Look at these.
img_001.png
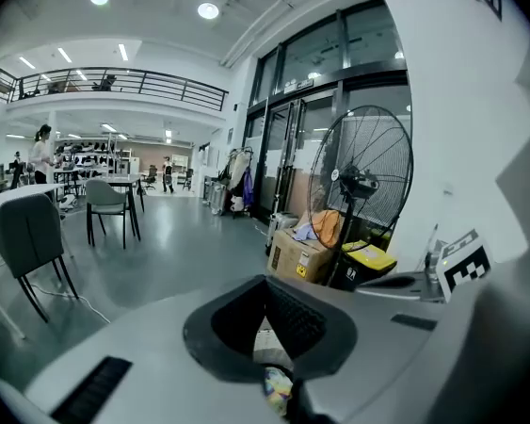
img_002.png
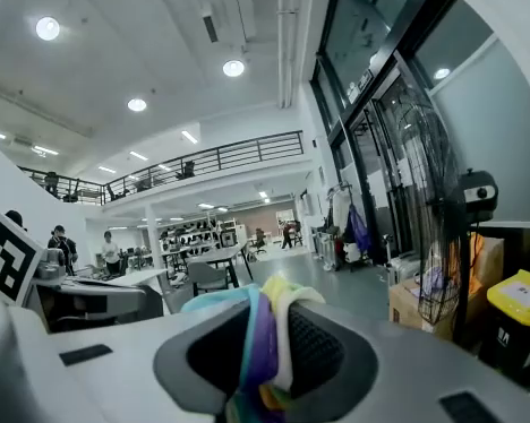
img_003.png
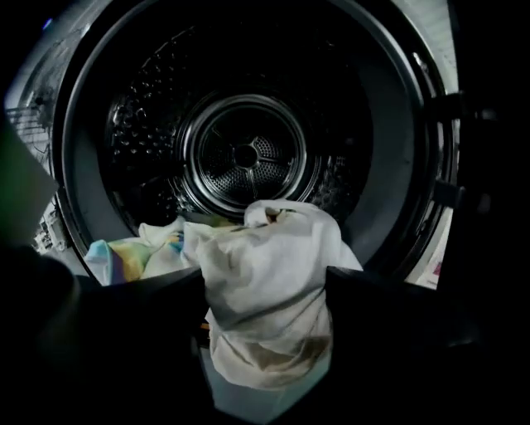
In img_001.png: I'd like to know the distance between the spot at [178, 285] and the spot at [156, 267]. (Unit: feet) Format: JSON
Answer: {"answer_ft": 1}
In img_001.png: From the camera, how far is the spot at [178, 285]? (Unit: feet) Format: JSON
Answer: {"answer_ft": 4}
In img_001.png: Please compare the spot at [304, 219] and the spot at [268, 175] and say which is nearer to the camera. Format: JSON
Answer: {"answer": "spot at [304, 219]"}
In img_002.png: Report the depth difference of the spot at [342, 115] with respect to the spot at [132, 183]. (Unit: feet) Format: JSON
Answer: {"answer_ft": -9}
